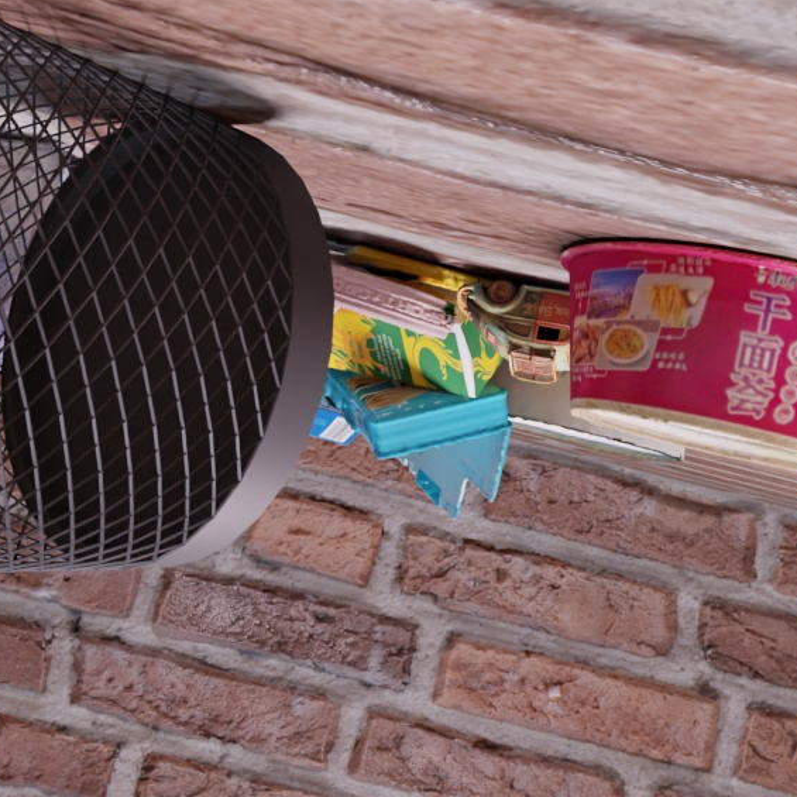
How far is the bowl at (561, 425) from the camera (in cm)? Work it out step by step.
Edge pixels: (507, 393), (683, 450)
Real size: about 13.2 cm
Size in pixels = sqrt((683 - 507)^2 + (450 - 393)^2) = 185 px
Focal length: about 1290 px
Distance from the camera = focal length * real size / size in pixels = 1290 * 13.2 / 185 = 92.0 cm
